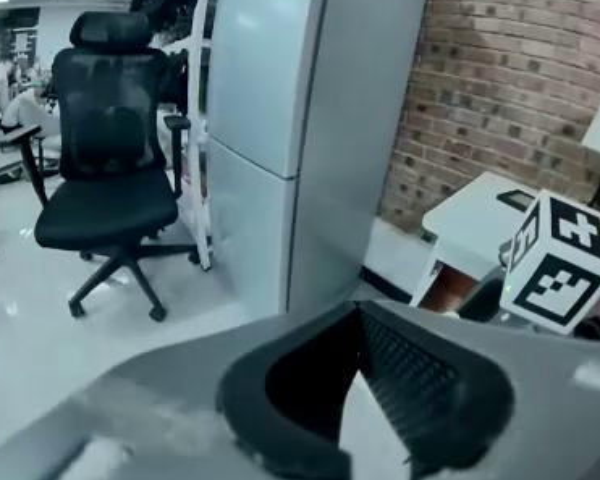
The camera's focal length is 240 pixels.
Who's farther from the camera here, point (464, 194) or point (489, 249)? Use a full sentence.
Of point (464, 194) and point (489, 249), the one sitting further away is point (464, 194).
For this image, determine the depth of point (426, 155). Use a full sentence.
Point (426, 155) appears at a camera distance of 0.824 metres.
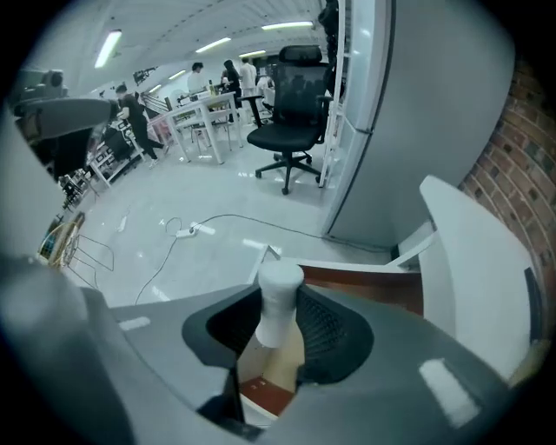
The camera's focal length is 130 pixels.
Who's farther from the camera here, point (229, 232) or point (314, 157)? Use a full sentence.
Of point (229, 232) and point (314, 157), the one sitting further away is point (314, 157).
For this image, determine the depth of point (335, 182). Use a full sentence.
Point (335, 182) appears at a camera distance of 0.600 metres.
